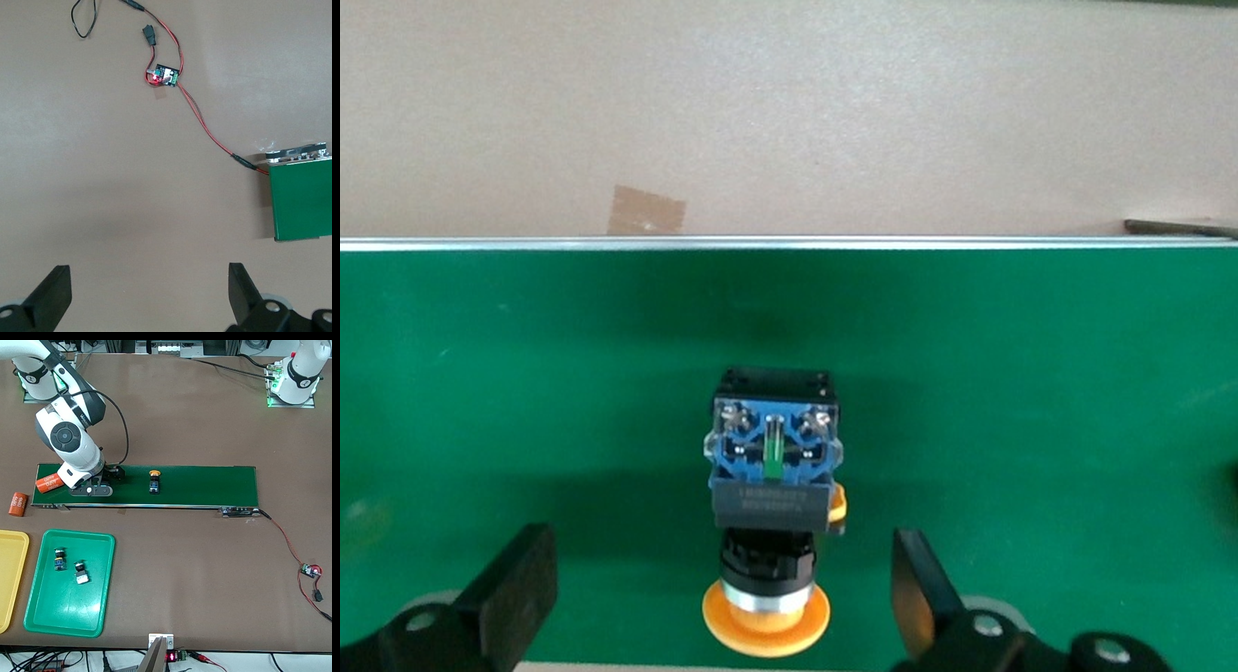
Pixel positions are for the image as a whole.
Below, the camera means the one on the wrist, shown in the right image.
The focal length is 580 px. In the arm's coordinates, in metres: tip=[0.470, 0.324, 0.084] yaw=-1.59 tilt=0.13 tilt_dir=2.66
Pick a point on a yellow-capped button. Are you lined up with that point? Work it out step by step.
Yellow-capped button: at (771, 495)
Spot straight below the gripper: (729, 542)
Gap right in the image ≈ 0.013 m
Gap up in the image ≈ 0.022 m
Image right, in the arm's axes = (cos(yaw), sin(yaw)) = (cos(-1.59), sin(-1.59)) = (-0.019, -1.000)
Image up, in the arm's axes = (-sin(yaw), cos(yaw)) = (1.000, -0.019)
Move = gap right * image right + gap up * image up = 0.013 * (-0.019, -1.000) + 0.022 * (1.000, -0.019) = (0.022, -0.013) m
Goal = tip + move = (0.470, 0.324) + (0.022, -0.013) = (0.492, 0.311) m
Length of the move = sqrt(0.022^2 + (-0.013)^2) = 0.026 m
Lined up (within 0.02 m)? 0.026 >= 0.02, so no
